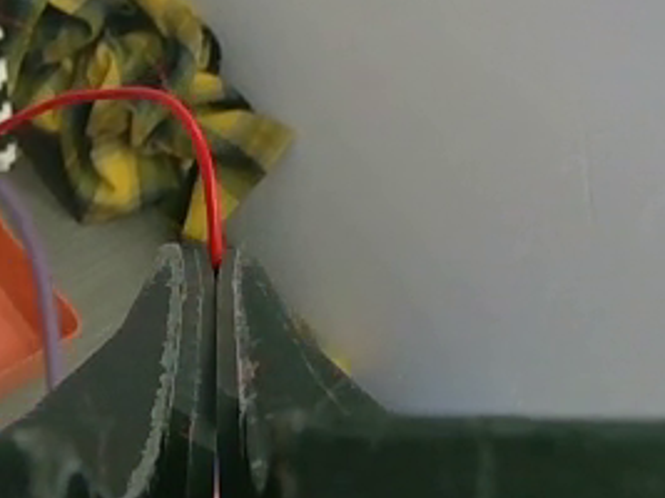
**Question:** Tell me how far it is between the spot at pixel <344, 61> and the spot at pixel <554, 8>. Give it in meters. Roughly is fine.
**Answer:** Approx. 0.19 meters.

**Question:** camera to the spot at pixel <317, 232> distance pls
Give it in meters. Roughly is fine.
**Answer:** Approx. 0.95 meters.

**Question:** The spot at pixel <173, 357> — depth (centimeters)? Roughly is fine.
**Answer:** Approx. 9 centimeters.

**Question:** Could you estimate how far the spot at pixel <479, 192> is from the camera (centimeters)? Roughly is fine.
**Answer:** Approx. 84 centimeters.

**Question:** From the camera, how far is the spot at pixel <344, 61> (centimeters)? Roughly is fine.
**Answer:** Approx. 86 centimeters.

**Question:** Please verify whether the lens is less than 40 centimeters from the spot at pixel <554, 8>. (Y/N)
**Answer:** N.

